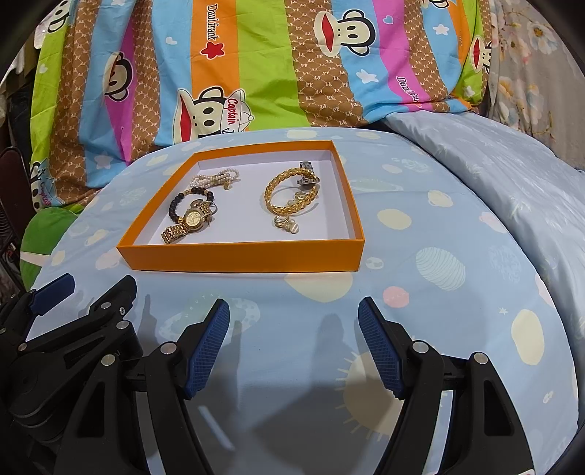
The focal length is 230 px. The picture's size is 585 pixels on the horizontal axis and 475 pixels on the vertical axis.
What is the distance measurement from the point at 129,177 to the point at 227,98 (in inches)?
12.68

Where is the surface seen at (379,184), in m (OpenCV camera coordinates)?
(0.106, -0.076, 0.262)

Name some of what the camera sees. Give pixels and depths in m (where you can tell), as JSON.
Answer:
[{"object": "pale blue quilt", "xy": [512, 175]}, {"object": "orange box", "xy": [241, 260], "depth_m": 0.162}, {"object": "pearl bracelet", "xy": [215, 178]}, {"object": "gold watch", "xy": [189, 222], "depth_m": 0.210}, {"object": "black bead bracelet", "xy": [179, 206]}]

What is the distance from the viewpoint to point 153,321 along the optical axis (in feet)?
0.467

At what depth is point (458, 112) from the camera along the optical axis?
54.8 cm

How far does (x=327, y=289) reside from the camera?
0.157m

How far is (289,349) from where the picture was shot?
0.420 feet

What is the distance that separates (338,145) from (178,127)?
0.425m

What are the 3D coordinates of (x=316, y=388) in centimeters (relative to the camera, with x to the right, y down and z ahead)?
(1.3, 8.0, 10.9)

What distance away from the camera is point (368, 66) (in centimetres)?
48.5

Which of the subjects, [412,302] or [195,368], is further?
[412,302]

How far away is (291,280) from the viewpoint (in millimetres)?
165

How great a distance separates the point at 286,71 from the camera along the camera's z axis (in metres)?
0.466

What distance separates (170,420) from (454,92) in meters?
1.029

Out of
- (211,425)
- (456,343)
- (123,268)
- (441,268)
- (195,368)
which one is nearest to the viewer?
(195,368)

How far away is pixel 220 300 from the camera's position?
0.361ft

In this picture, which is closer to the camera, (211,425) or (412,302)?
(211,425)

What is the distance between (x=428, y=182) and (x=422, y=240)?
0.133m
